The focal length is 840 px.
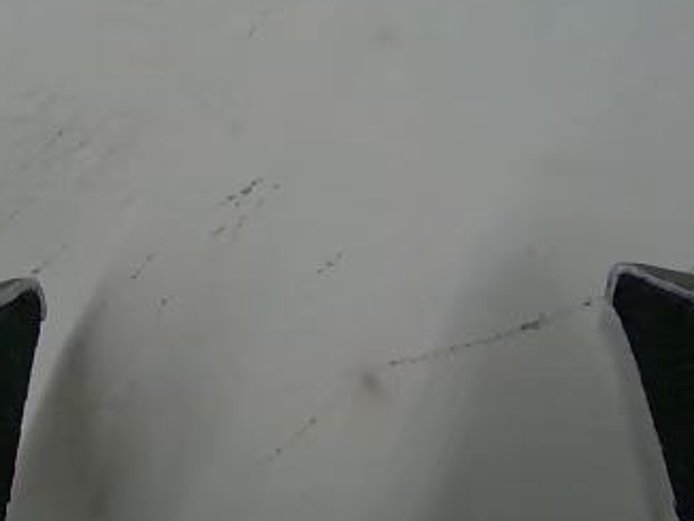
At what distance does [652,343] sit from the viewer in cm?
9.6

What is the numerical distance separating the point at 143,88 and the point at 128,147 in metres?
0.013

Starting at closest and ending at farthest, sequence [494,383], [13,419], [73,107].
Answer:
[13,419] < [494,383] < [73,107]

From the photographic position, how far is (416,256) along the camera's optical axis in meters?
0.120

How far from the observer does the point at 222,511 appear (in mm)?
100

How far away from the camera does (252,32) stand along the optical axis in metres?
0.142

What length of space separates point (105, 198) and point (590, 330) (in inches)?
2.84

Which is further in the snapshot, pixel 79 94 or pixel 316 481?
pixel 79 94

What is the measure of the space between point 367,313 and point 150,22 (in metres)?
0.068

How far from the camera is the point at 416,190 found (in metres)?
0.126

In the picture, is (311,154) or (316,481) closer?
(316,481)

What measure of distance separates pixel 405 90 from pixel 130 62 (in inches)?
1.83

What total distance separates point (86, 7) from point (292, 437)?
0.088m

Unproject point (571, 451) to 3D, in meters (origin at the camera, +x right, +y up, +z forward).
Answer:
(0.027, -0.024, 0.107)

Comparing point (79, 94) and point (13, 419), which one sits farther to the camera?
point (79, 94)

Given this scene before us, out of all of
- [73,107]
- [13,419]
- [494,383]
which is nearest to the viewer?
[13,419]

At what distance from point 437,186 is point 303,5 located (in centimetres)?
4.4

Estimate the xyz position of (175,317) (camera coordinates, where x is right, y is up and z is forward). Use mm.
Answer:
(-24, -8, 114)

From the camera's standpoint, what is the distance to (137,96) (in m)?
0.134

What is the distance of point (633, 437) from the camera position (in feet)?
0.354

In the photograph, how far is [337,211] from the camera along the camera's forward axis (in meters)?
0.124

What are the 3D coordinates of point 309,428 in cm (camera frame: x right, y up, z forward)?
(-0.5, -2.1, 10.7)

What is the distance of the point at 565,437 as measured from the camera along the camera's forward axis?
10.8cm
